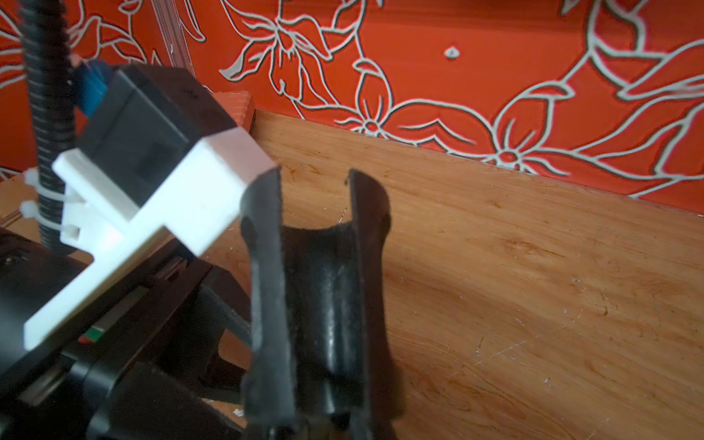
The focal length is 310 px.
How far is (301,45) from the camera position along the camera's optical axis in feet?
1.856

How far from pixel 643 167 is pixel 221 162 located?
556 mm

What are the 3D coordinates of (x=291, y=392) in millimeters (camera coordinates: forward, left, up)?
(60, 12, -32)

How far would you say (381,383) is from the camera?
6.6 centimetres

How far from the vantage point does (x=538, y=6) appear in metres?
0.399

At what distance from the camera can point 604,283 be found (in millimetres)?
340

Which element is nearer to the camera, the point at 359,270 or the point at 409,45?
the point at 359,270

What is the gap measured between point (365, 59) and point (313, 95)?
0.440 feet

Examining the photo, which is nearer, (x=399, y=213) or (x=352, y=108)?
(x=399, y=213)

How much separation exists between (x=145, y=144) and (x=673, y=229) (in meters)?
0.536

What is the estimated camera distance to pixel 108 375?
93mm

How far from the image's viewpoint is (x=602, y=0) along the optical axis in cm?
37.5

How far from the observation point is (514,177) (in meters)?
0.474

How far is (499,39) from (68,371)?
52.8cm

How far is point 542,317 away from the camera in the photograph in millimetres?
309

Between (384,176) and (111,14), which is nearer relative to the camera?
(384,176)

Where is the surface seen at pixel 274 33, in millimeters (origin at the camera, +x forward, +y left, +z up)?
(576, 155, 341)
